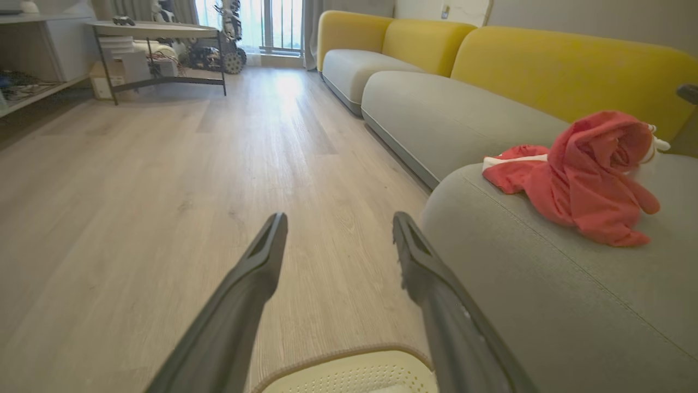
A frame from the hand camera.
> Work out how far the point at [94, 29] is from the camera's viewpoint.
Roughly 1.467 meters from the viewpoint.
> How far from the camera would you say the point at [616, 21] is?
About 1.142 meters.
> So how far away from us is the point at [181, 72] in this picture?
About 2.674 meters.
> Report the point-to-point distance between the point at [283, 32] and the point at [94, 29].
Roughly 2.380 meters.
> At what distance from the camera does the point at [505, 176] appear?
Around 0.505 meters.
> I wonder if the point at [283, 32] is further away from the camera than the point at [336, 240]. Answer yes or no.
Yes.
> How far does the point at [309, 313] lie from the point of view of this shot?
The depth is 0.634 meters.
